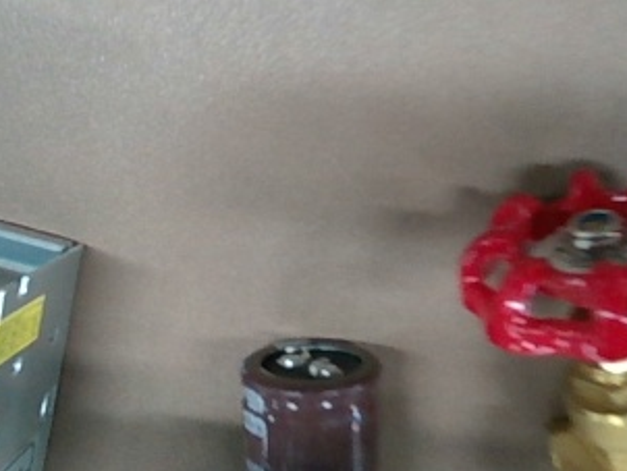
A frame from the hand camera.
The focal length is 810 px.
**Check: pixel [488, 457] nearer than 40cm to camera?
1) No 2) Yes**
2

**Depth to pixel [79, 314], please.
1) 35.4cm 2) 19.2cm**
2

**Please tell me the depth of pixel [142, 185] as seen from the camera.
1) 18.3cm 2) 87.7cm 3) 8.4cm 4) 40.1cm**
1

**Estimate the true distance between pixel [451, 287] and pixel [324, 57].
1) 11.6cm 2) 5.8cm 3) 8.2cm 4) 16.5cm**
2

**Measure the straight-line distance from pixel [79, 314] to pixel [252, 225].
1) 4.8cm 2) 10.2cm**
1

